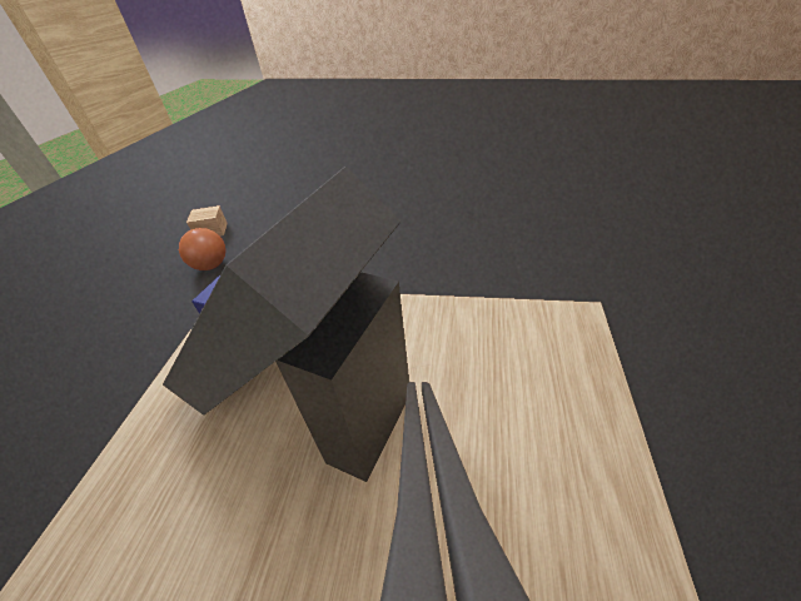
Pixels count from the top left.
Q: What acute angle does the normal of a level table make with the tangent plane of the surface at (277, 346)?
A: Around 0°
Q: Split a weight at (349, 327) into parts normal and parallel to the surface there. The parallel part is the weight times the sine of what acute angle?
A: Around 0°
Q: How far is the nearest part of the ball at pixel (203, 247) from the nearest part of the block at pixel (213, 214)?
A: Around 3.9cm
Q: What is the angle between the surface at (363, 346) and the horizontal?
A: Around 89°
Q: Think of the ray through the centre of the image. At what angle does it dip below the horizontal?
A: Around 43°
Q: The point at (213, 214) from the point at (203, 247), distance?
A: Around 8.6cm
